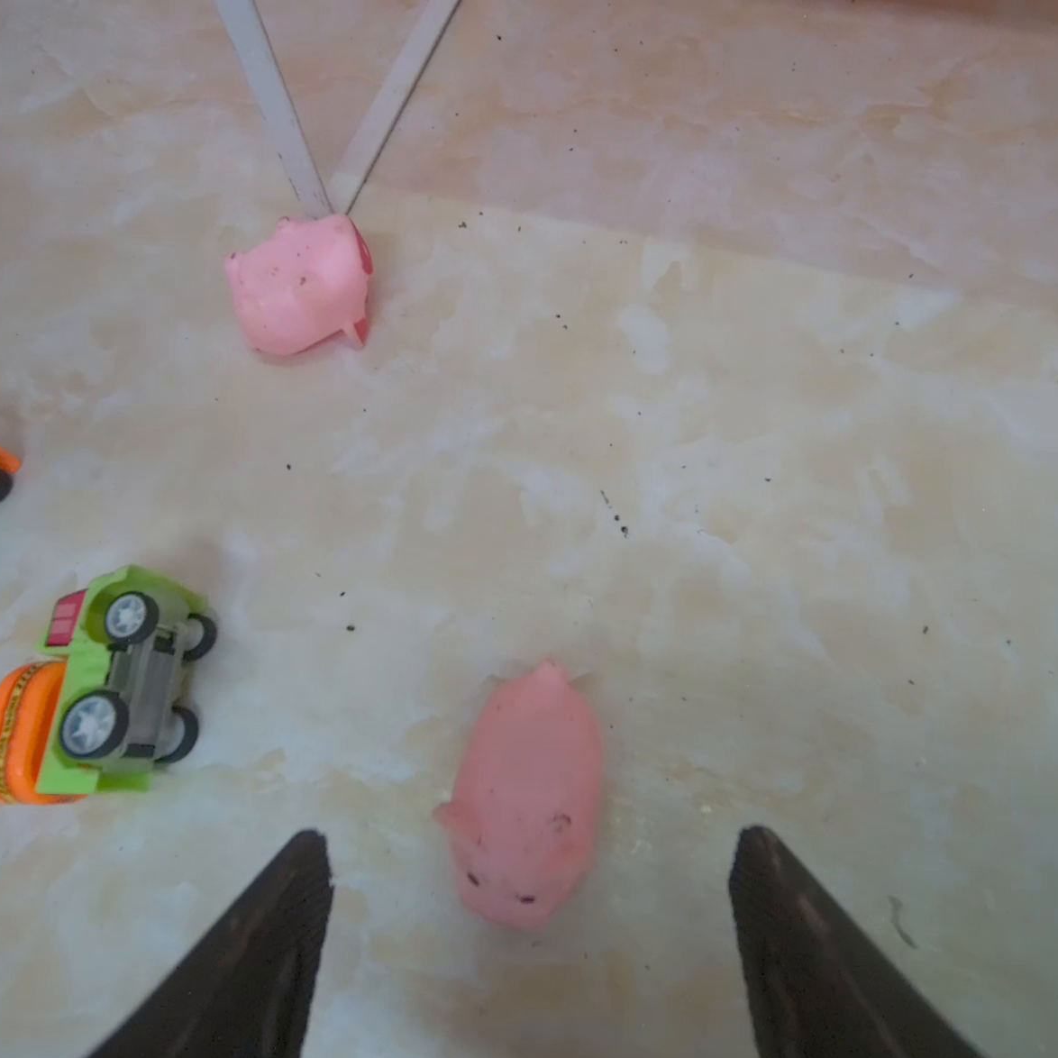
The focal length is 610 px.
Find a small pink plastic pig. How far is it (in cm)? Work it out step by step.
Pixel: (517, 816)
Endpoints: (461, 764), (595, 824)
Span in pixels = √((595 - 461)² + (824 - 764)²) = 147 px
Actual span ≈ 3.0 cm
Distance = focal length · actual span / span in pixels = 610 · 3.0 / 147 = 12.4 cm
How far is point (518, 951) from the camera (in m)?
0.134
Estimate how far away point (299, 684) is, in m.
0.158
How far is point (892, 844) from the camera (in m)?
0.137
